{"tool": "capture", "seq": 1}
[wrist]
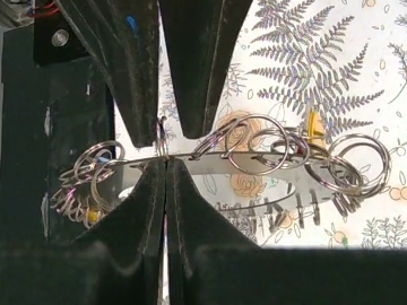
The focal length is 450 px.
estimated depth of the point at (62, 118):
43.0 cm
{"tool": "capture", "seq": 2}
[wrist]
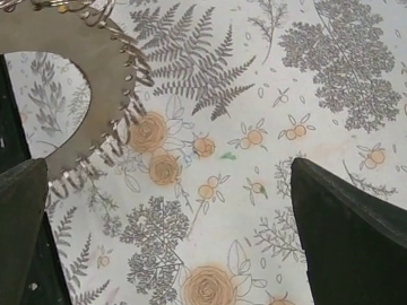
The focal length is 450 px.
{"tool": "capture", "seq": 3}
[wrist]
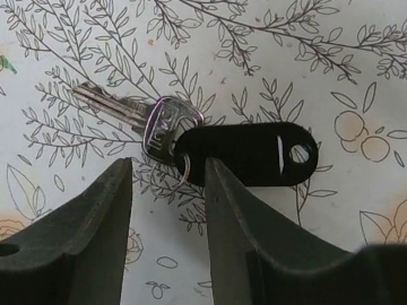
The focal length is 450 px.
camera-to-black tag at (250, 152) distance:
15.1 cm
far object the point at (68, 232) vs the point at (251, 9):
The point at (251, 9)
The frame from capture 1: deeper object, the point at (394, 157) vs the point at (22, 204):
The point at (22, 204)
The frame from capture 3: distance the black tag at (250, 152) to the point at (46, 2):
9.7 cm
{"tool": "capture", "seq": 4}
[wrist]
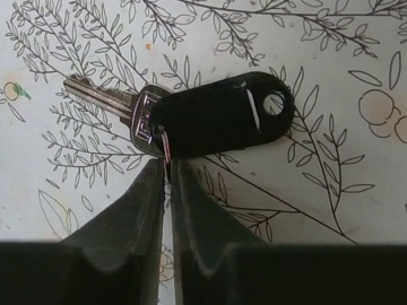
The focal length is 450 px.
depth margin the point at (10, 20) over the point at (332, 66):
4.6 cm
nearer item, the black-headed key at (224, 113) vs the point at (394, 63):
The point at (394, 63)
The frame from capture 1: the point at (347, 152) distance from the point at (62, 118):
26.4 cm
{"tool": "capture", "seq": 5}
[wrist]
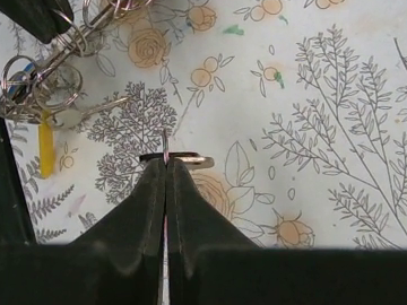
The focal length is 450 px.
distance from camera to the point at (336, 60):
25.1 cm
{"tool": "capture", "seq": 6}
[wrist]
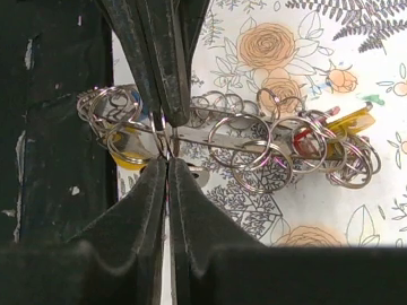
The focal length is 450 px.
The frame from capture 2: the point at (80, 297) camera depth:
36.8 cm
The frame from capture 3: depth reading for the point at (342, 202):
15.0 cm
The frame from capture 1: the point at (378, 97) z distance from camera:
36.0 cm
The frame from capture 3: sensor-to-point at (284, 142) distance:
14.8 cm
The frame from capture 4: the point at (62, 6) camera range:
15.6 cm
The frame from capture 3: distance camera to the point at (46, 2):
16.5 cm
